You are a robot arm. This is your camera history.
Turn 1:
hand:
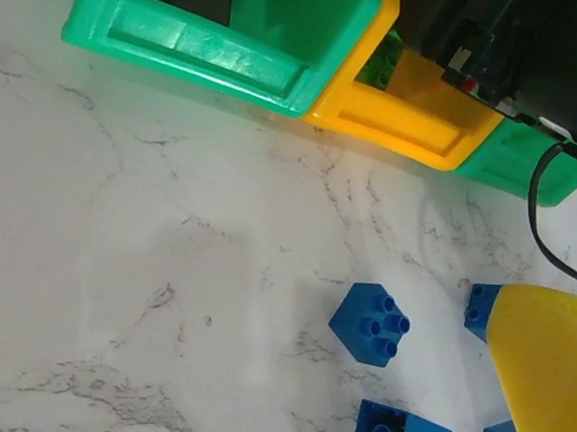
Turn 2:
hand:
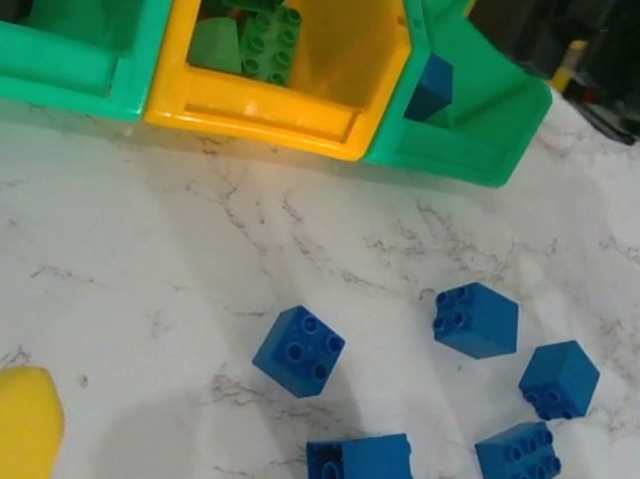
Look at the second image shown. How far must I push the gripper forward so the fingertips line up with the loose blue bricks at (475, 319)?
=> 195 millimeters
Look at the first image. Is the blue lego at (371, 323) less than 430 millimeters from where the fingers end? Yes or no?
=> Yes
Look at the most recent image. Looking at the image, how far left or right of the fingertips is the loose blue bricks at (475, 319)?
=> Right: 69 millimeters
